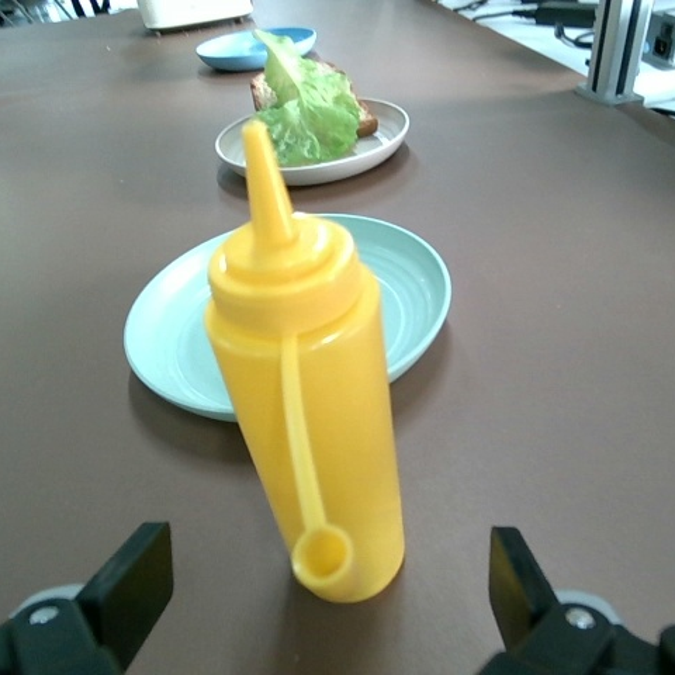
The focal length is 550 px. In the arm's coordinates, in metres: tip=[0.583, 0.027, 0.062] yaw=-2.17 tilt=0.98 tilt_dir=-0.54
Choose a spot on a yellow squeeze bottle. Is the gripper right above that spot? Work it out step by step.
Yellow squeeze bottle: at (294, 331)
Going straight down, the gripper lands at: (336, 538)
Gap right in the picture ≈ 0.000 m
Gap up in the picture ≈ 0.010 m
Picture right, in the arm's axes = (cos(yaw), sin(yaw)) = (cos(-2.17), sin(-2.17)) = (-0.564, -0.826)
Picture up, in the arm's axes = (-sin(yaw), cos(yaw)) = (0.826, -0.564)
Move = gap right · picture right + gap up · picture up = 0.000 · (-0.564, -0.826) + 0.010 · (0.826, -0.564) = (0.008, -0.006) m
Target = tip + move = (0.583, 0.027) + (0.008, -0.006) = (0.591, 0.021) m
Length of the move = √(0.008² + (-0.006)²) = 0.010 m
Lined up (within 0.02 m)? 0.010 < 0.02, so yes
